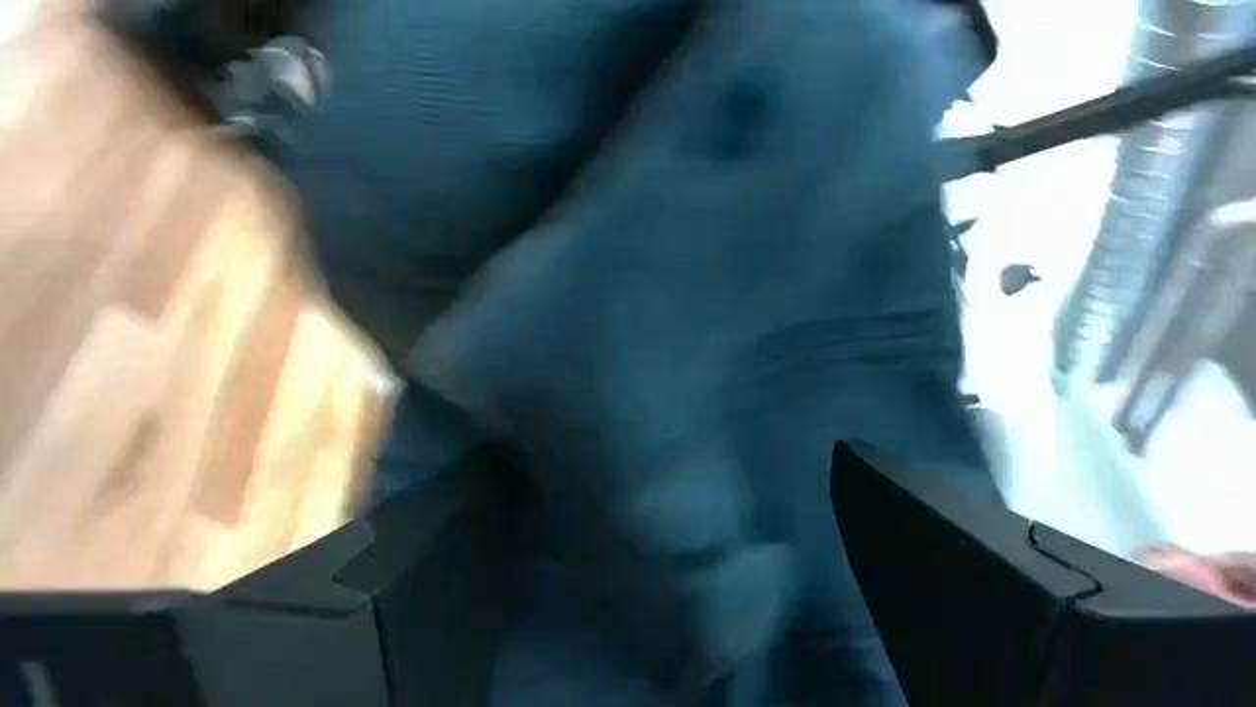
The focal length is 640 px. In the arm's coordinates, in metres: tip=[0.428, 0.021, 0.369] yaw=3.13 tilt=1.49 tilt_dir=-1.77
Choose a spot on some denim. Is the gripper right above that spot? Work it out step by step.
Denim: pixel (709, 354)
Where the gripper would land: left of the picture
Offset right in the picture ≈ -0.019 m, ignoring height (the point only appears right of the landing spot because of the viewpoint)
Offset up in the picture ≈ 0.002 m
Picture right, in the arm's axes = (cos(yaw), sin(yaw)) = (cos(3.13), sin(3.13)) = (-1.000, 0.012)
Picture up, in the arm's axes = (-sin(yaw), cos(yaw)) = (-0.012, -1.000)
Move = offset right · picture right + offset up · picture up = -0.019 · (-1.000, 0.012) + 0.002 · (-0.012, -1.000) = (0.019, -0.002) m
Target = tip + move = (0.428, 0.021) + (0.019, -0.002) = (0.447, 0.019) m
Distance to move = √(0.019² + (-0.002)²) = 0.019 m
Lined up (within 0.02 m)? 0.019 < 0.02, so yes
